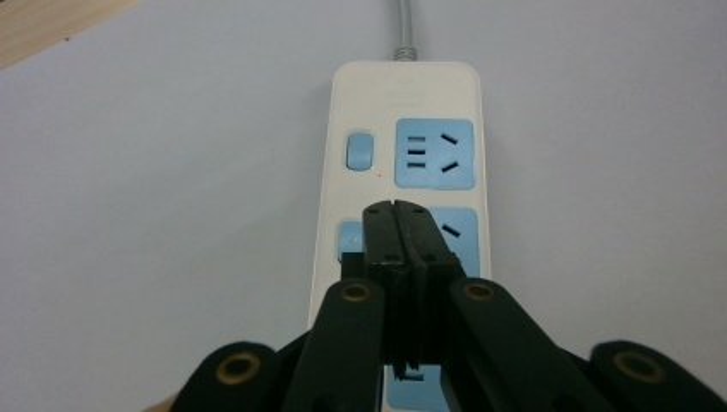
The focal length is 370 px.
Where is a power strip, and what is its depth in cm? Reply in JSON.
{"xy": [405, 145], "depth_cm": 16.6}
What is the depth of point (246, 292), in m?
0.179
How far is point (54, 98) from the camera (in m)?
0.226
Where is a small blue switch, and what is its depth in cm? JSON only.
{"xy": [359, 150], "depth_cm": 16.7}
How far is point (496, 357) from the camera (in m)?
0.055
